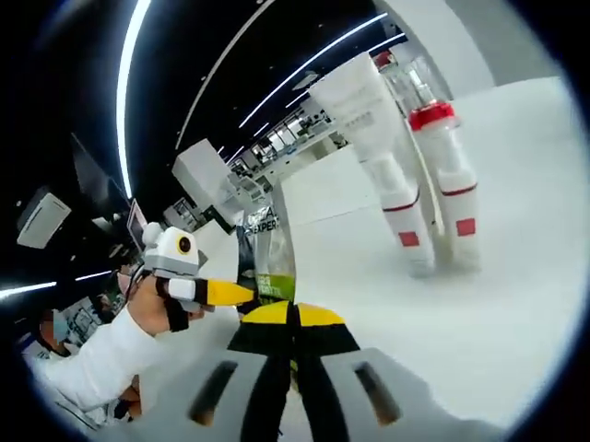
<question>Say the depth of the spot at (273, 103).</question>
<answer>Measured from the camera, the spot at (273, 103) is 15.2 ft away.</answer>
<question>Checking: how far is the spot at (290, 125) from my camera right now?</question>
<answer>Looking through the camera, the spot at (290, 125) is about 15.4 ft away.</answer>
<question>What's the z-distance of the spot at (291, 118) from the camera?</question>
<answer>From where the picture was taken, the spot at (291, 118) is about 15.2 ft away.</answer>
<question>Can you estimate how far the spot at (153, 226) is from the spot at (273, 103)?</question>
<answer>The spot at (273, 103) and the spot at (153, 226) sit about 17.9 ft from each other.</answer>
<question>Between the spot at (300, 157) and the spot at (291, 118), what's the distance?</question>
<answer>Going straight from the spot at (300, 157) to the spot at (291, 118) covers 8.7 ft.</answer>
